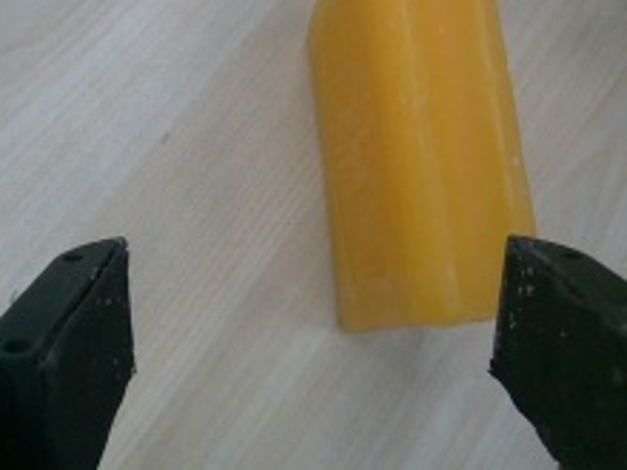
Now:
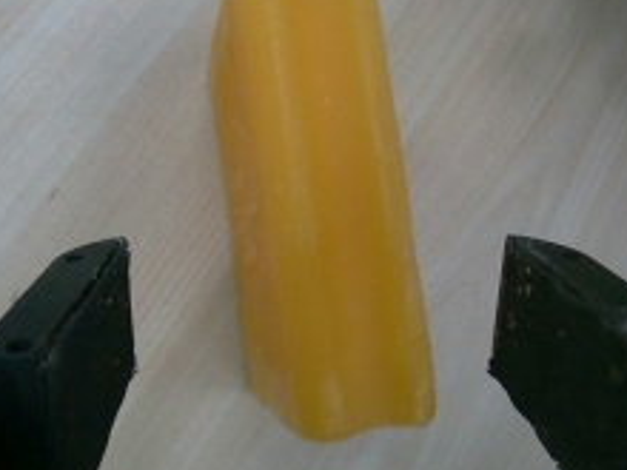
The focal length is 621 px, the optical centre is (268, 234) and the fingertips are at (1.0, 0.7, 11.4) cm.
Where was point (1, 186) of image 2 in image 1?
[119, 128]
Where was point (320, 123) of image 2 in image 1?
[437, 47]
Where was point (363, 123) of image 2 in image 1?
[475, 49]
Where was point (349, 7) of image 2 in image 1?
out of view
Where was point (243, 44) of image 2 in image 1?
out of view
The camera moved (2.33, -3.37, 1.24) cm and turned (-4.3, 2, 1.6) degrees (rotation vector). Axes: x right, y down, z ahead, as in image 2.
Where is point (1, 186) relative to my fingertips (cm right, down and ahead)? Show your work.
In image 1: (119, 128)
Lens distortion: small
Without the rotation = (119, 128) rotated by (4.3, -2, -1.6) degrees = (90, 83)
Disparity in y = 83 - 186 = -103 px
Pixels from centre = 83 - 234 = -151 px
Depth = (focal length * move down - pixels from centre * move ahead) / disparity = (621 * (-3.37) - (-151) * 1.24) / (-103) = (-2092.77 - (-187.24)) / (-103) = -1905.53 / (-103) = 18.5 cm
Right of the camera = (x - centre x) * depth / focal length = (1 - 268) * 18.5 / 621 = -8.0 cm
Down from the camera = (y - centre y) * depth / focal length = (186 - 234) * 18.5 / 621 = -1.4 cm
Offset = (right, down, depth) - fingertips = (-8.0, -1.4, 18.5) - (1.0, 0.7, 11.4) = (-9.0, -2.1, 7.1) cm
Would closing now pinch that exact spot? no
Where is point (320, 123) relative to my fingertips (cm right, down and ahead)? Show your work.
In image 1: (437, 47)
Lens distortion: small
Without the rotation = (437, 47) rotated by (4.3, -2, -1.6) degrees = (412, -8)
Disparity in y = -8 - 123 = -131 px
Pixels from centre = -8 - 234 = -242 px
Depth = (focal length * move down - pixels from centre * move ahead) / disparity = (621 * (-3.37) - (-242) * 1.24) / (-131) = (-2092.77 - (-300.08)) / (-131) = -1792.69 / (-131) = 13.7 cm
Right of the camera = (x - centre x) * depth / focal length = (320 - 268) * 13.7 / 621 = 1.1 cm
Down from the camera = (y - centre y) * depth / focal length = (123 - 234) * 13.7 / 621 = -2.4 cm
Offset = (right, down, depth) - fingertips = (1.1, -2.4, 13.7) - (1.0, 0.7, 11.4) = (0.1, -3.1, 2.3) cm
Would closing now pinch that exact spot? no
